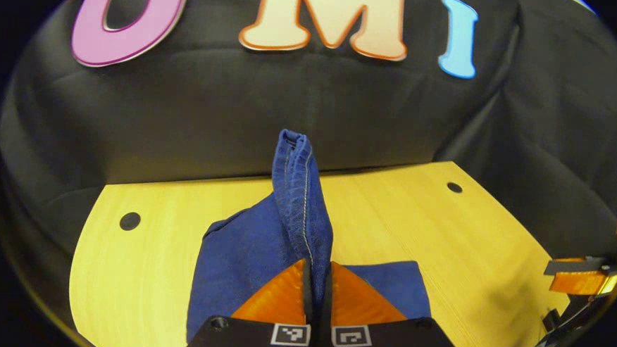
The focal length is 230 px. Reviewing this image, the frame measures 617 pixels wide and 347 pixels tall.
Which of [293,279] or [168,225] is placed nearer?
[293,279]

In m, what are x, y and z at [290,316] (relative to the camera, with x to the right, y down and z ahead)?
(-0.009, 0.070, 0.079)

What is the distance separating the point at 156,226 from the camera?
37.5cm

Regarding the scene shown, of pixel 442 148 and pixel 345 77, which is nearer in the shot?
pixel 345 77

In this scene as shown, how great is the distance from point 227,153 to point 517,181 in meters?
0.96

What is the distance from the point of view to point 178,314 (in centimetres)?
23.0

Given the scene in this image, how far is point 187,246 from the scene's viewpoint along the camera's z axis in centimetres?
34.7

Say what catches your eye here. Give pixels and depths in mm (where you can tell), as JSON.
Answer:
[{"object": "jeans", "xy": [253, 254]}, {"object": "booth wall", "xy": [225, 105], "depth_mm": 378}]

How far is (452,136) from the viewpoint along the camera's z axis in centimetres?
60.6

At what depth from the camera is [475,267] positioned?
0.31 metres

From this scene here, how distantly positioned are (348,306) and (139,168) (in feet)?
1.80

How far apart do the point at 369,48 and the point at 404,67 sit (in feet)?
0.33

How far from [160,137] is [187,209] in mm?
179

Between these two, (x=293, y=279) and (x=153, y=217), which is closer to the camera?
(x=293, y=279)

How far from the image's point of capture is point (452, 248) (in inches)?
14.08

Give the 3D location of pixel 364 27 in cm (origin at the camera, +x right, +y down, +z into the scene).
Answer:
(9.8, -30.8, 32.5)

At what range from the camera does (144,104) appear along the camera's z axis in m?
0.32

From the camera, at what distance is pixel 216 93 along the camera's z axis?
0.36 m
